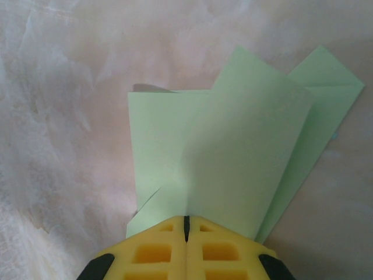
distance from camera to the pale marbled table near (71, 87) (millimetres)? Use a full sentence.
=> In camera coordinates, the pale marbled table near (71, 87) has a depth of 133 millimetres.
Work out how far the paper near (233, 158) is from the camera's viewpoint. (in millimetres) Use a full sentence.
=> Measured from the camera, the paper near (233, 158) is 77 millimetres away.
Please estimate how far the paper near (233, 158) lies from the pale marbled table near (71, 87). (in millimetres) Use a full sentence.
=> From the paper near (233, 158) to the pale marbled table near (71, 87) it is 107 millimetres.
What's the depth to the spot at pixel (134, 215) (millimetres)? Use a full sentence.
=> Seen from the camera, the spot at pixel (134, 215) lies at a depth of 118 millimetres.
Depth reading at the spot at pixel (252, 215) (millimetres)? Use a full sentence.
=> Looking through the camera, the spot at pixel (252, 215) is about 77 millimetres away.
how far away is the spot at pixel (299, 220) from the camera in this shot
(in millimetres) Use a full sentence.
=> The camera sees the spot at pixel (299, 220) at a depth of 68 millimetres.
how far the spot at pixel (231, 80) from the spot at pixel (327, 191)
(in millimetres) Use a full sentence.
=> Between the spot at pixel (231, 80) and the spot at pixel (327, 191), the distance is 42 millimetres.
